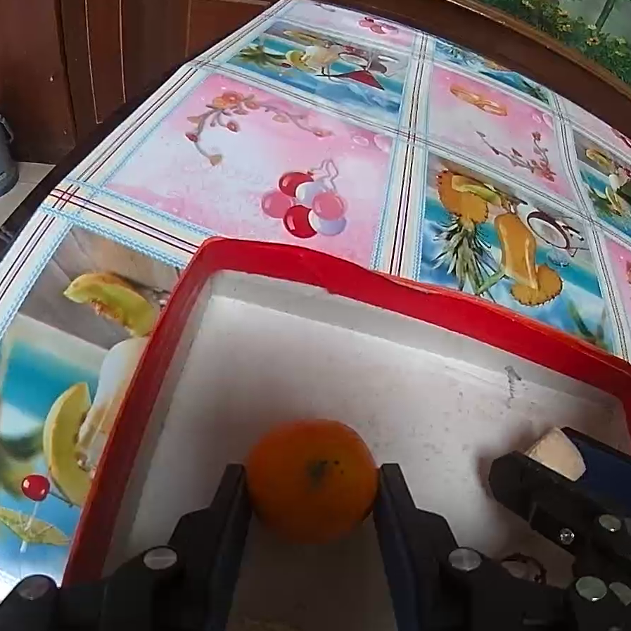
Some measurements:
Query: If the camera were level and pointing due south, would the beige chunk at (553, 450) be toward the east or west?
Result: west
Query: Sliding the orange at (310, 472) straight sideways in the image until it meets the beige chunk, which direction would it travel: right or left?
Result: right
